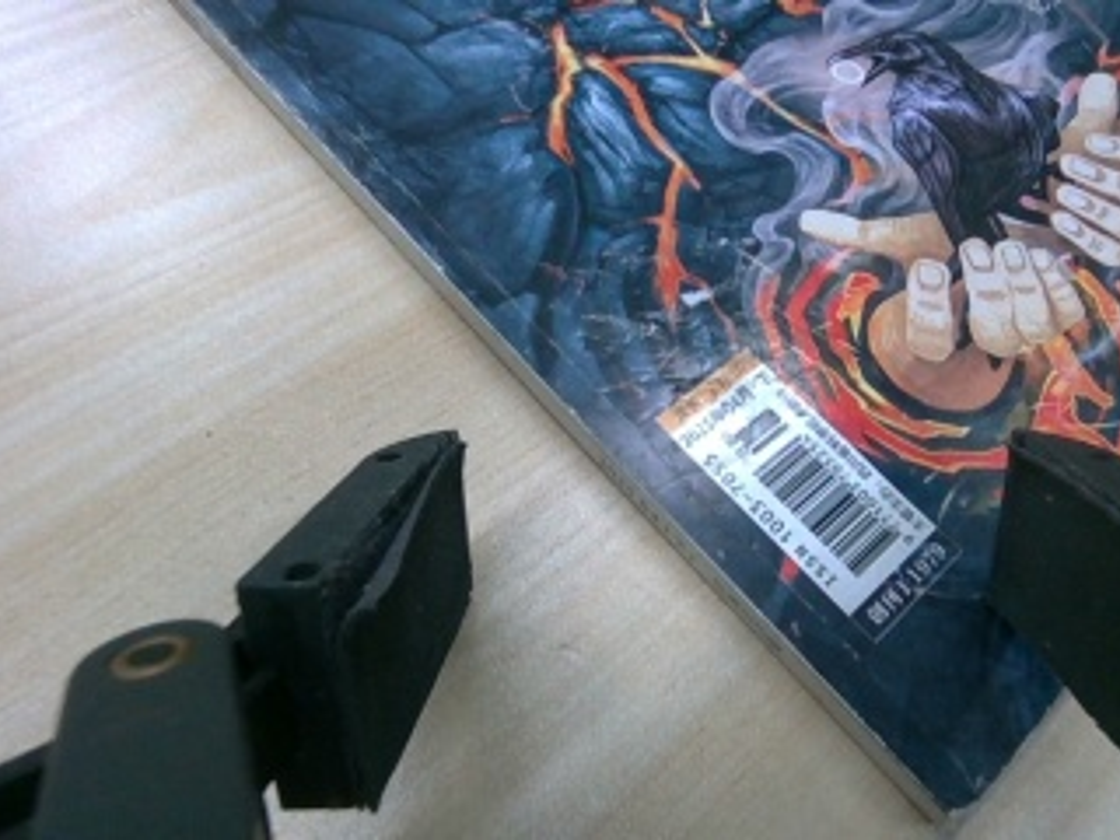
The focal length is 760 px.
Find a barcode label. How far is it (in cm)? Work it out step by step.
Location: (771, 453)
Edge pixels: (704, 382), (914, 592)
Apparent size = √((914 - 704)² + (592 - 382)²) = 297 px
True size ≈ 4.9 cm
Distance = focal length × true size / apparent size = 760 × 4.9 / 297 = 12.5 cm
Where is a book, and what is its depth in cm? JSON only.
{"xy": [834, 236], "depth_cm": 14.7}
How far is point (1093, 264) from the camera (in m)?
0.15
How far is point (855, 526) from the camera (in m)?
0.12
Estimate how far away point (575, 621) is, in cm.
11.3
